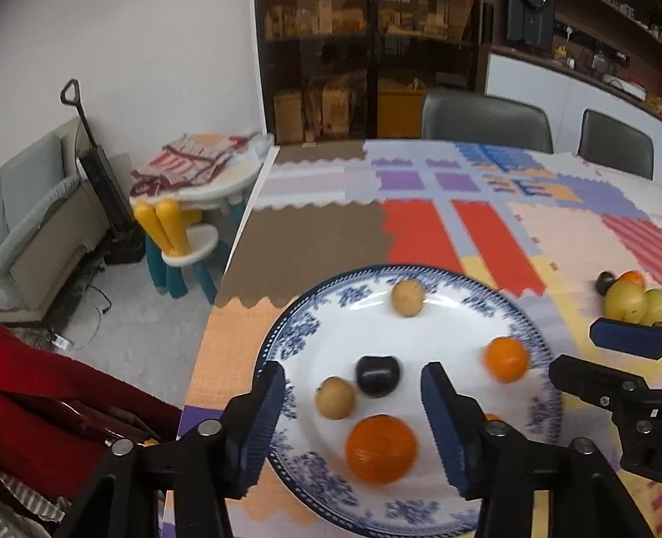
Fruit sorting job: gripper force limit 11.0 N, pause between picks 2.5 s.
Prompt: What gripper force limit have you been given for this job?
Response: 11.0 N

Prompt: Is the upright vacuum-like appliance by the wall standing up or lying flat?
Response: Standing up

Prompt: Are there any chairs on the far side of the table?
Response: Yes, there are dark chairs on the far side of the table.

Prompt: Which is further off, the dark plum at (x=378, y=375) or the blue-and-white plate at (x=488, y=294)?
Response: the blue-and-white plate

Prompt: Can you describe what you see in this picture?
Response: A blue-and-white plate holding orange, tan and dark round fruits sits on a table with a colorful patterned cloth, with black gripper fingers in front and chairs, a cabinet and a small children's table behind.

